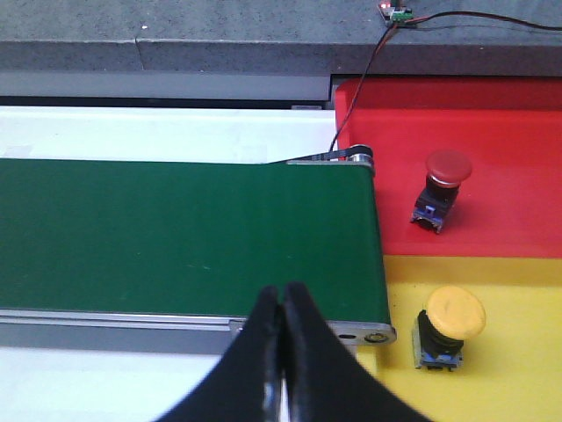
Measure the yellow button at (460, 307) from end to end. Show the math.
Physical size ≈ 3.5 cm
Opposite edges: (438, 330), (473, 295)
Size in the image = √((473 − 438)² + (330 − 295)²) = 49 px
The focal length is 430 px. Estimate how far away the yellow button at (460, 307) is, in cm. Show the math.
Depth = focal length × physical size / size in the image = 430 × 3.5 / 49 = 30.7 cm
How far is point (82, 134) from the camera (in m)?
0.528
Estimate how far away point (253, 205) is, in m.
0.361
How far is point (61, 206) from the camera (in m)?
0.366
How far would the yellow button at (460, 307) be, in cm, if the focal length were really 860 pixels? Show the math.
Depth = focal length × physical size / size in the image = 860 × 3.5 / 49 = 61.4 cm
